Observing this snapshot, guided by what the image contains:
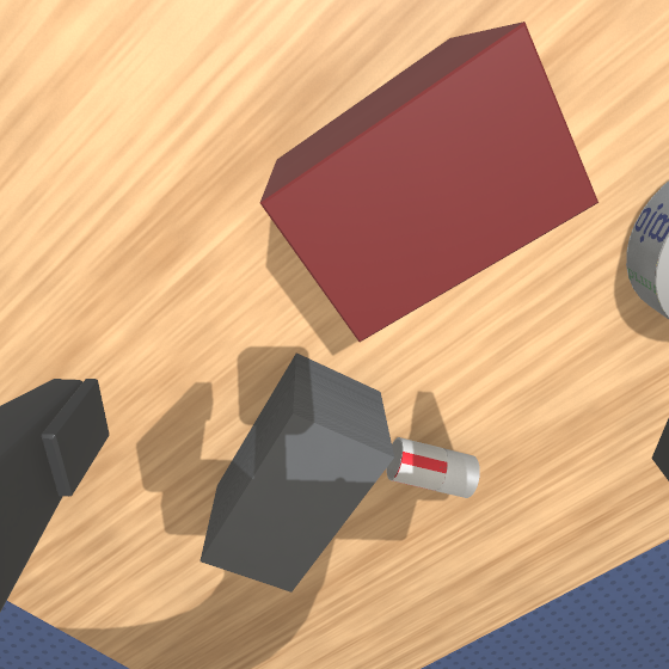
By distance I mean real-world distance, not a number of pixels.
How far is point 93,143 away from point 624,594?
1.967 m

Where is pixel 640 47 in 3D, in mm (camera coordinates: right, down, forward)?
(135, -127, 232)

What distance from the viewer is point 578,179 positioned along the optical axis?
167 mm

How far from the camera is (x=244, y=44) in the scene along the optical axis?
0.226 meters

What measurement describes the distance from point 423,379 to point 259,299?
0.105 metres

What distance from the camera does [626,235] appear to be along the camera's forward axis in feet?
0.891

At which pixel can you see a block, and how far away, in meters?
(298, 474), 0.259 meters

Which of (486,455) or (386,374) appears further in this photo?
(486,455)

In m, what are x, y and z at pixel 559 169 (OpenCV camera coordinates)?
(0.071, -0.052, 0.165)

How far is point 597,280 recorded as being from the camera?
11.11 inches

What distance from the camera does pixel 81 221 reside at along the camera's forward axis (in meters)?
0.258

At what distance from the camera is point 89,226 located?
25.9 cm

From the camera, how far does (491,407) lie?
1.041 feet

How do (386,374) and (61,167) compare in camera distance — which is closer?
(61,167)

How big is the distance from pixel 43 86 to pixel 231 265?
112 millimetres

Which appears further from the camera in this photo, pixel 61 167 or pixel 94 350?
pixel 94 350

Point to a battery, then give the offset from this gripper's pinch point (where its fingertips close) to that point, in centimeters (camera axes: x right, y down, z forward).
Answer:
[434,468], offset (4.9, 6.2, 20.3)

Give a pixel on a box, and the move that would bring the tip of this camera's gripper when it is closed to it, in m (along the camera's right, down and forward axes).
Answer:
(430, 178), offset (0.021, -0.065, 0.062)

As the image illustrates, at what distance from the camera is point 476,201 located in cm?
16.9

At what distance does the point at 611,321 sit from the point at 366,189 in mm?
197
